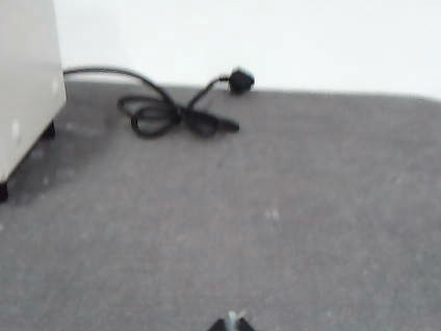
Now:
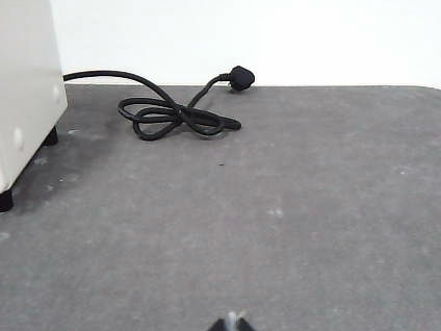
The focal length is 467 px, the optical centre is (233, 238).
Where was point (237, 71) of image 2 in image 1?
[237, 72]
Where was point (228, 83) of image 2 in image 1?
[227, 84]
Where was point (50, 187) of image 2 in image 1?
[46, 181]
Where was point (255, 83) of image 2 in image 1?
[254, 85]
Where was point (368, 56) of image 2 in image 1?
[368, 64]
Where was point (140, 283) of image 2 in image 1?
[135, 280]
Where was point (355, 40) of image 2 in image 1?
[355, 47]
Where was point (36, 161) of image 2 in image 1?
[34, 154]
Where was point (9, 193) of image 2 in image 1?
[5, 184]
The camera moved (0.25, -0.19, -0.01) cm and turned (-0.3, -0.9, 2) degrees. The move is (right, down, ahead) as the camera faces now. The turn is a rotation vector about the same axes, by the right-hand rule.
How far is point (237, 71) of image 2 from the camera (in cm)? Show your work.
Same point in image 1: (237, 72)
Lens distortion: small
Corrected for the turn = (237, 72) rotated by (0.3, 0.9, -2) degrees = (238, 69)
Disparity in y = 69 - 71 = -2 px, too small to triangulate
Estimated depth ≈ 68.8 cm
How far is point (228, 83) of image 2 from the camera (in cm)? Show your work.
Same point in image 1: (227, 84)
Lens distortion: small
Corrected for the turn = (227, 84) rotated by (0.3, 0.9, -2) degrees = (229, 81)
Disparity in y = 81 - 83 = -2 px, too small to triangulate
Estimated depth ≈ 73.8 cm
